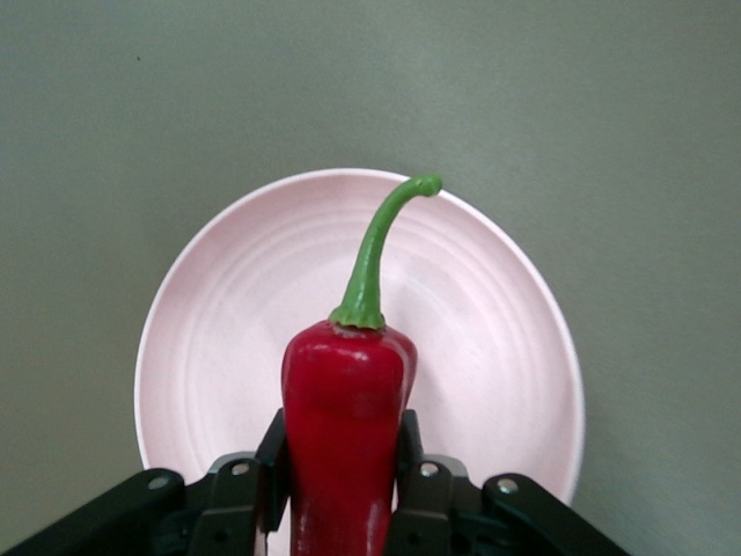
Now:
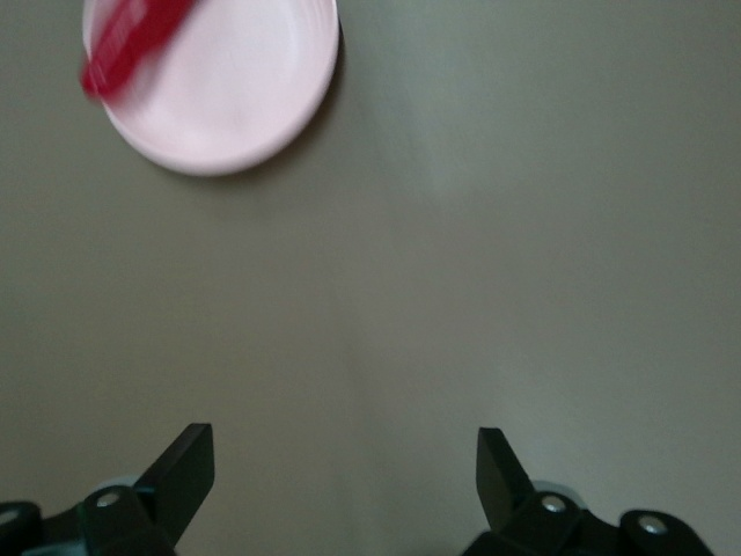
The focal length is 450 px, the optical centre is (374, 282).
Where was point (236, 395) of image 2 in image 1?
out of view
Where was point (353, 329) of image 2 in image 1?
out of view
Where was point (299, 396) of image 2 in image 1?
out of view
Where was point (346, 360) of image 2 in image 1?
out of view
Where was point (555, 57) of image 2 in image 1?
out of view
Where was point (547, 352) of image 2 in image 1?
out of view
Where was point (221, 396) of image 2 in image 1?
out of view
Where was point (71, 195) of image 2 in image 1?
out of view
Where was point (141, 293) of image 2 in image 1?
out of view
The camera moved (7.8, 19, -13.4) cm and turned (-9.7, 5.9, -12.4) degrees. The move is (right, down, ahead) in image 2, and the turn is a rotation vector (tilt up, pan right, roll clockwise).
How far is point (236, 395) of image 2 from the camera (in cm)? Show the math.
Same point in image 1: out of view, so can't triangulate
Depth by eye ≈ 36.6 cm
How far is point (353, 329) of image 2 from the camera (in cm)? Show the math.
Same point in image 1: out of view, so can't triangulate
Depth by eye ≈ 35.0 cm
